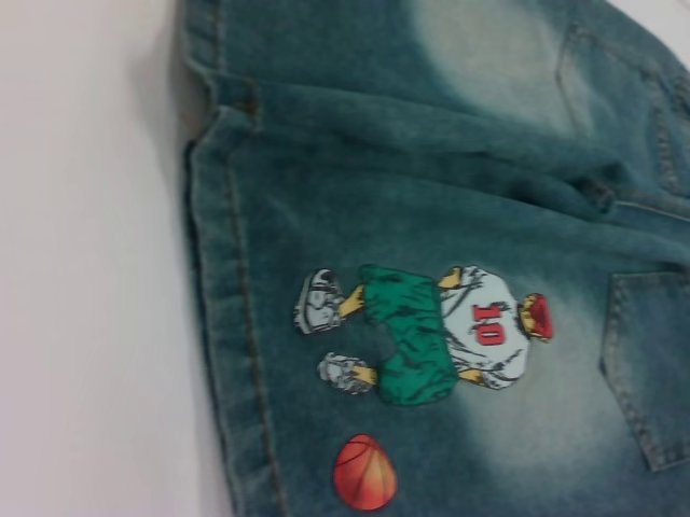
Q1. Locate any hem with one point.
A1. (221,323)

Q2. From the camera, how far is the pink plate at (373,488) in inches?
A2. There isn't a pink plate in this view.

